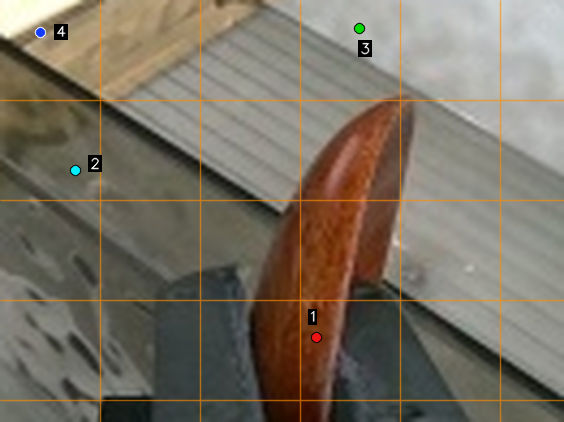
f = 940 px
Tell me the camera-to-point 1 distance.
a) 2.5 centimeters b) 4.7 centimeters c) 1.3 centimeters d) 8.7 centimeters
d)
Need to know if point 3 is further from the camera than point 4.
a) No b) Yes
b)
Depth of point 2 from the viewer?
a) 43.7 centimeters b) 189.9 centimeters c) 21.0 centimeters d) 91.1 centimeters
c)
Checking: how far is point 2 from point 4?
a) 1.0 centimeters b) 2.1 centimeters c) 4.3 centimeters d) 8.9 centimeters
d)
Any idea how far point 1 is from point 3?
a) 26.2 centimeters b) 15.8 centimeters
a)
